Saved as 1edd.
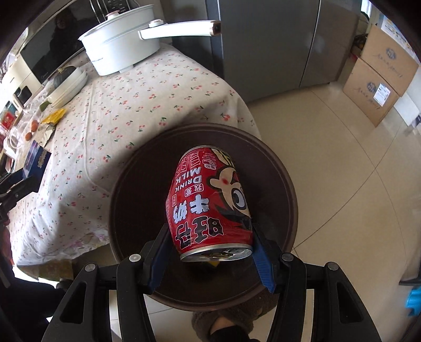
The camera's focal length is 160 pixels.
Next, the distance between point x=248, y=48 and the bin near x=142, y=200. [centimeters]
Roughly 49.2 centimetres.
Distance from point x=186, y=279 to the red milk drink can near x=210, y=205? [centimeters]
Somewhere around 17.6 centimetres.
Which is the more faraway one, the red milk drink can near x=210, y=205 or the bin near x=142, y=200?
I think the bin.
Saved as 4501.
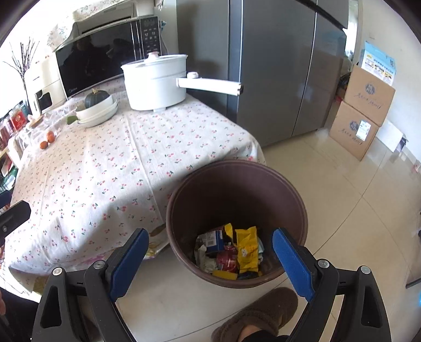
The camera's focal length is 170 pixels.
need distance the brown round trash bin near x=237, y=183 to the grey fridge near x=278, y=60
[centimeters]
approx 50.5 centimetres
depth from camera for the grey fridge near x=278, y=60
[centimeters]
Somewhere near 50.0 centimetres.
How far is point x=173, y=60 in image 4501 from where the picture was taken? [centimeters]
Roughly 42.9 centimetres.
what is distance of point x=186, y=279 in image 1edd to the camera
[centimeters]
That's 21.0 centimetres.
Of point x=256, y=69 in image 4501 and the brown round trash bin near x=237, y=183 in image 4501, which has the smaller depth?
The brown round trash bin near x=237, y=183 in image 4501.
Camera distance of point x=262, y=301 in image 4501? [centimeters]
Depth: 33.4 centimetres.
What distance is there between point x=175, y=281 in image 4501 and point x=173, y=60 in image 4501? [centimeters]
It's about 67.7 centimetres.
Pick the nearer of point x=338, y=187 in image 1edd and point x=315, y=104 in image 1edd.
Point x=338, y=187 in image 1edd is nearer the lens.
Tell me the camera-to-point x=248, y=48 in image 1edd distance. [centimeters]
34.0 centimetres.
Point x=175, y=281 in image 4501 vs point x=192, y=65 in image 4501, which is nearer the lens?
point x=175, y=281 in image 4501
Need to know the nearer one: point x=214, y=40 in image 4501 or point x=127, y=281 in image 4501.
Point x=127, y=281 in image 4501 is closer.
